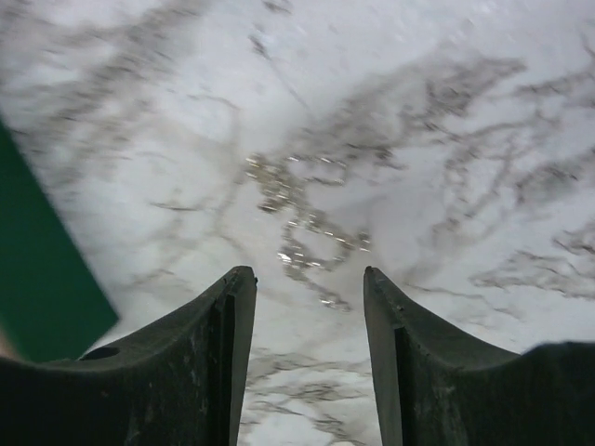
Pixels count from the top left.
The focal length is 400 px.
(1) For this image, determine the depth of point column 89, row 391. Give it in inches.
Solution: 2 in.
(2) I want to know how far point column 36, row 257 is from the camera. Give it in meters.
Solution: 0.21 m.
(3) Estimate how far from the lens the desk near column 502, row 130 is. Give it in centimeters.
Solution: 17 cm.
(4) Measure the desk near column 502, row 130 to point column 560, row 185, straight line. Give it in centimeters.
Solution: 4 cm.
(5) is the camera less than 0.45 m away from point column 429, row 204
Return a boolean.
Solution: True
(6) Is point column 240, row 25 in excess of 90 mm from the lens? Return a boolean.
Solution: True
